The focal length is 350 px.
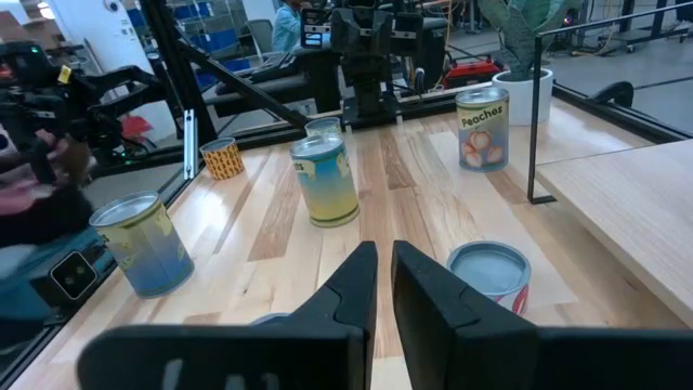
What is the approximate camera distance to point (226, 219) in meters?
0.509

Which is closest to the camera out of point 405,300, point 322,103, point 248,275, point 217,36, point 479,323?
point 479,323

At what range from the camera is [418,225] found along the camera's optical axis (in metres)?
0.406

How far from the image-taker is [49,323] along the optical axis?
0.372 metres

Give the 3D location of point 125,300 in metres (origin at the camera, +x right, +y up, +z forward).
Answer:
(-0.250, -0.114, 0.388)

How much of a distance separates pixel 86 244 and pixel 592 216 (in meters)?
0.548

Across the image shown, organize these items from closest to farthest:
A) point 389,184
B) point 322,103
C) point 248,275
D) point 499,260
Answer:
point 499,260
point 248,275
point 389,184
point 322,103

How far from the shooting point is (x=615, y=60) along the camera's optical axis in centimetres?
344.8

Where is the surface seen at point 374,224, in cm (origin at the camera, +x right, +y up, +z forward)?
(2.9, -3.2, 42.6)

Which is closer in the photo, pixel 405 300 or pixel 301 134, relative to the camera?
pixel 405 300

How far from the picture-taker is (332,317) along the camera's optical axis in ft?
0.201

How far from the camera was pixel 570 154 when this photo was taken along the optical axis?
0.487 m

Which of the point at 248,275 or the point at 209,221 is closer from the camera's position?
the point at 248,275

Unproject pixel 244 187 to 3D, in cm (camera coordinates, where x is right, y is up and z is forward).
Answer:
(-17.8, 1.7, 59.5)

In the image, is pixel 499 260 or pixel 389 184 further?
pixel 389 184

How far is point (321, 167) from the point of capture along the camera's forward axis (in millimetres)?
405

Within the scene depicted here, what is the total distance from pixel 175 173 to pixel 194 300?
1.367ft

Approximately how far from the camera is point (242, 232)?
47.0 centimetres

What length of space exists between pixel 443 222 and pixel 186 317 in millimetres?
289

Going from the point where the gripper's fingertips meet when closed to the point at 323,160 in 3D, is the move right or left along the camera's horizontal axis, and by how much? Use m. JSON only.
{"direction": "left", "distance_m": 0.041}

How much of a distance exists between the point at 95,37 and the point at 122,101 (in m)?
2.857

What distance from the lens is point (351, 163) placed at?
60.1cm

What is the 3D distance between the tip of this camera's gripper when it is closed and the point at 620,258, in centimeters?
24.4

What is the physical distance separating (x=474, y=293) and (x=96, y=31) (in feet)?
12.029

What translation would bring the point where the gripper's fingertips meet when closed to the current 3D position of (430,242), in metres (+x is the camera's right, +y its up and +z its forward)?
(0.076, -0.029, 0.267)

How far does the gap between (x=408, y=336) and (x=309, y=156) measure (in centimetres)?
32.5

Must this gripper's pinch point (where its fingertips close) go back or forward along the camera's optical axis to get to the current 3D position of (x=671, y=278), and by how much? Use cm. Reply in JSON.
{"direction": "forward", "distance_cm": 11.6}
